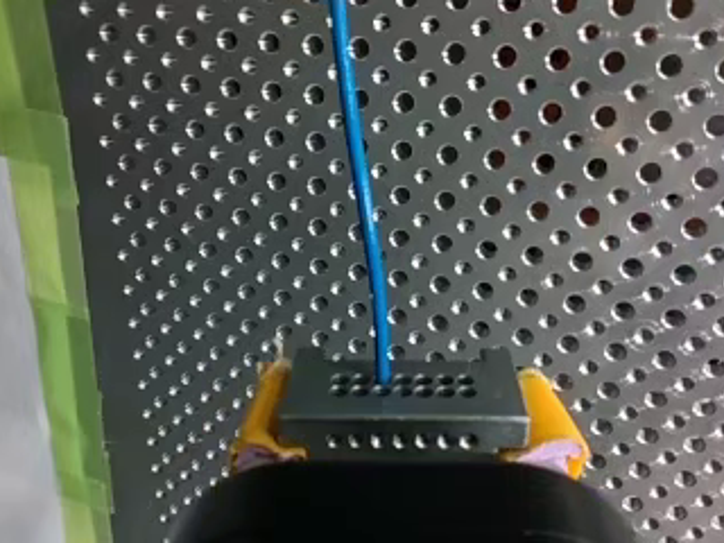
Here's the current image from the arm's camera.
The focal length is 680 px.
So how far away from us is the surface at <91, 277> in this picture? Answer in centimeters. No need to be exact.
The estimated depth of the surface at <91, 277> from the camera is 38 centimeters.

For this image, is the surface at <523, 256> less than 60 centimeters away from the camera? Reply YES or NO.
YES.

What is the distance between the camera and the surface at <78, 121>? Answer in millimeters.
Seen from the camera, the surface at <78, 121> lies at a depth of 344 millimeters.

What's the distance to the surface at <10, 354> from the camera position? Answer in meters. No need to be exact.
The distance from the camera to the surface at <10, 354> is 0.43 meters.

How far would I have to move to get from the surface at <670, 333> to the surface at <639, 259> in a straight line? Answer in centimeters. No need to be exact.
Between the surface at <670, 333> and the surface at <639, 259>, the distance is 4 centimeters.

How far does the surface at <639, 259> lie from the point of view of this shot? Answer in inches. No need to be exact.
The depth of the surface at <639, 259> is 11 inches.

